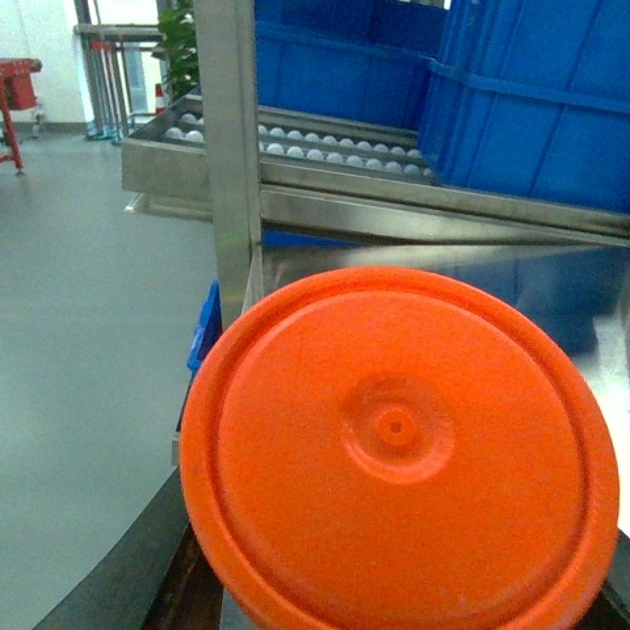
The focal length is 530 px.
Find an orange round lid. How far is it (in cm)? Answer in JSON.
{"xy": [398, 462], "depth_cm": 6.4}
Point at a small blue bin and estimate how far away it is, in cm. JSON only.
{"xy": [290, 71], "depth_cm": 113.3}
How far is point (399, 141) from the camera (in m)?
1.135
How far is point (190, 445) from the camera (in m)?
0.065
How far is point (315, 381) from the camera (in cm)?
6.4
